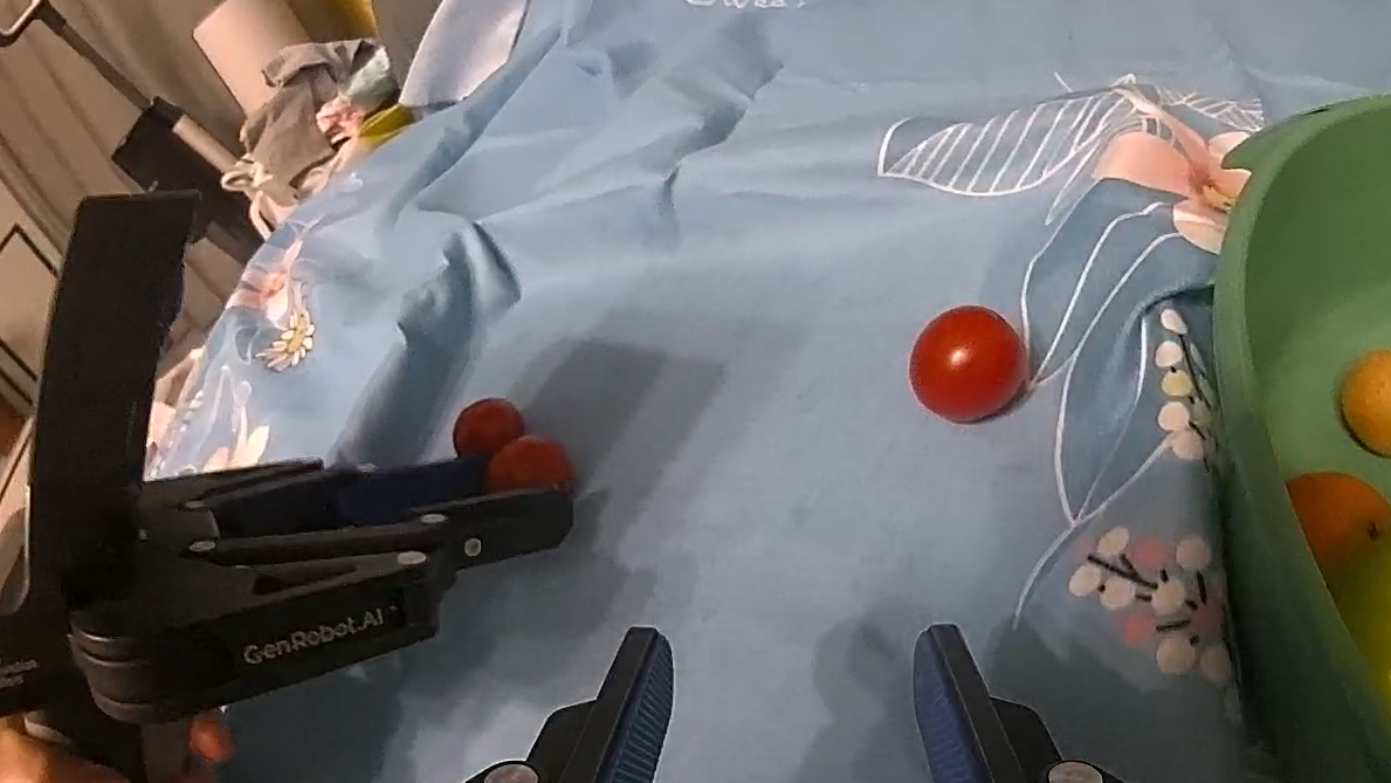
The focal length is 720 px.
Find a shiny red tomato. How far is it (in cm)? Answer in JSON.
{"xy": [968, 368], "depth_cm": 18.1}
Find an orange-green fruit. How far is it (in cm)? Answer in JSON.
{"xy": [1384, 404], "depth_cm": 13.8}
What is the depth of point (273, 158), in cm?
54.7
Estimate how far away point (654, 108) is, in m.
0.32
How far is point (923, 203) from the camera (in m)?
0.24
